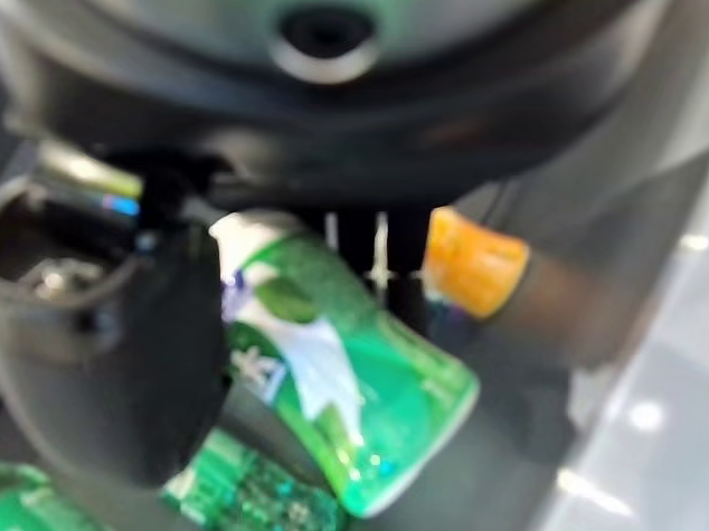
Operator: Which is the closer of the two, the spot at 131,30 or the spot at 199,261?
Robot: spot at 131,30
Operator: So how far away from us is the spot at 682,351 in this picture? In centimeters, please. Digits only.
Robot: 7.5
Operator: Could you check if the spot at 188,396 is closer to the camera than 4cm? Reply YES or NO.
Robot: NO
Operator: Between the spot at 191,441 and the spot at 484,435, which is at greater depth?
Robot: spot at 484,435
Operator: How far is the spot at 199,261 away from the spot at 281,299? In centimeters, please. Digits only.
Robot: 2.8
